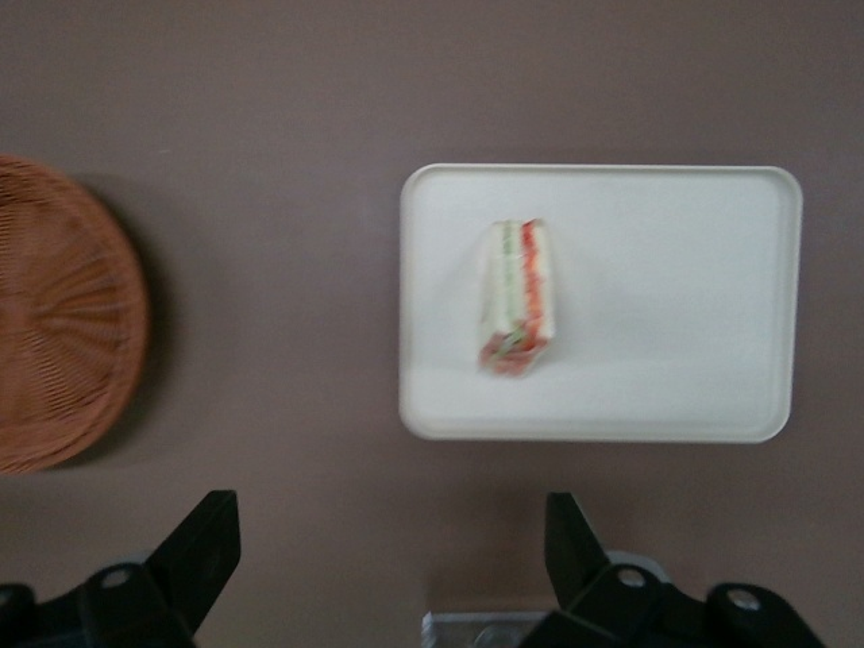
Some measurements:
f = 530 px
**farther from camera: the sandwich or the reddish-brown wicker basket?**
reddish-brown wicker basket

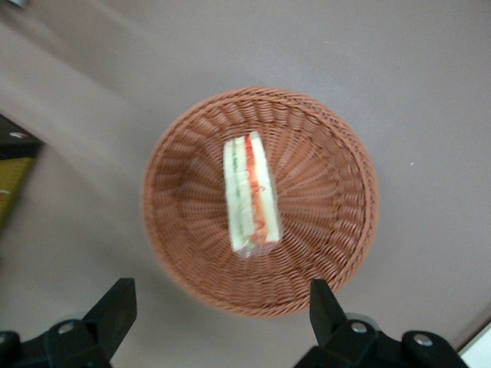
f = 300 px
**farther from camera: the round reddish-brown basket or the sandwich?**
round reddish-brown basket

